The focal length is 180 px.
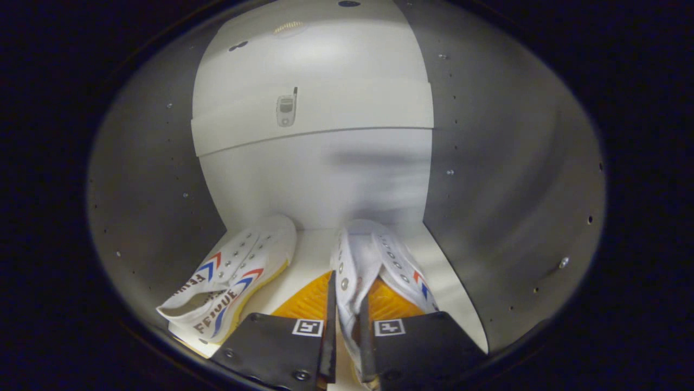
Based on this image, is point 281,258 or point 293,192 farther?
point 293,192

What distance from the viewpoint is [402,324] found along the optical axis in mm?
60

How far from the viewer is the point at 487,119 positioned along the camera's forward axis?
0.088 metres

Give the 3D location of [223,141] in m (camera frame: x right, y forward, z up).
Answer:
(-0.186, 0.193, 0.101)

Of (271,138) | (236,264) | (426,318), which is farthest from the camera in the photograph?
(271,138)

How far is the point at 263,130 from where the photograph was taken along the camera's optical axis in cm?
19.2

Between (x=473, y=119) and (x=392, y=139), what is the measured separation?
0.111 meters

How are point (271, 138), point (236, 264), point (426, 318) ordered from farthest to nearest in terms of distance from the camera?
1. point (271, 138)
2. point (236, 264)
3. point (426, 318)

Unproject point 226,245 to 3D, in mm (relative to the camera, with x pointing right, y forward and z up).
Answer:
(-164, 184, -64)

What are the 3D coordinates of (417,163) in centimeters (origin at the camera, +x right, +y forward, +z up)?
(8.5, 21.9, 6.0)

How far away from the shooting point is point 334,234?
0.848 ft

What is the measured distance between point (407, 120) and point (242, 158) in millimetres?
230

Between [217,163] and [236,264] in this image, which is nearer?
[236,264]

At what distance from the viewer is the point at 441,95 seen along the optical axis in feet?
0.476

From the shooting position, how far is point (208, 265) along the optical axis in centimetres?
14.6

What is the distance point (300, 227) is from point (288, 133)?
0.162m

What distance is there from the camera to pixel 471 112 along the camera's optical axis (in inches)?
4.09

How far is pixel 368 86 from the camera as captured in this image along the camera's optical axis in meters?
0.169

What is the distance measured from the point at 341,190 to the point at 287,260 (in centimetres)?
12.6

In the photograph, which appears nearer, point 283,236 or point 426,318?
point 426,318

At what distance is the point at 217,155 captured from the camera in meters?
0.202

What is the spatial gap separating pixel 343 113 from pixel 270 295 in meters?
0.252

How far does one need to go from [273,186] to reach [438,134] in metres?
0.230
